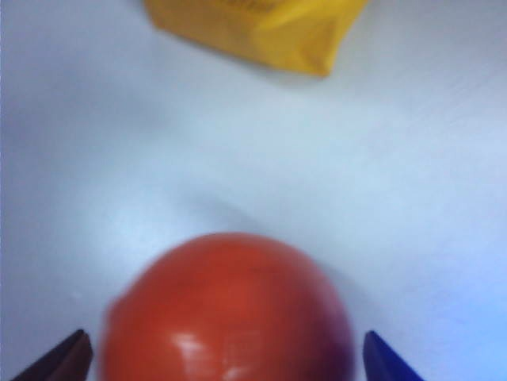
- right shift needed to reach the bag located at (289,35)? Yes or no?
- yes
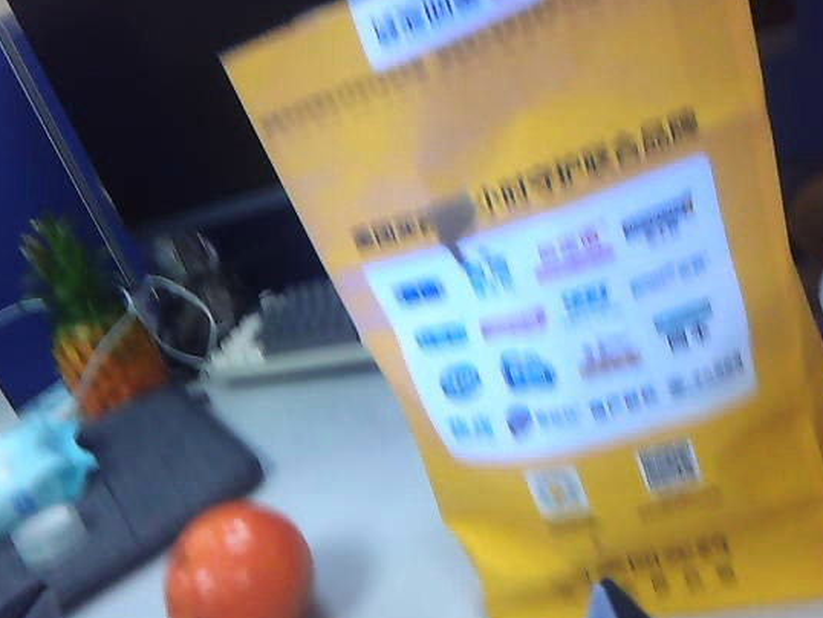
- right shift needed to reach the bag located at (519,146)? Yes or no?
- yes
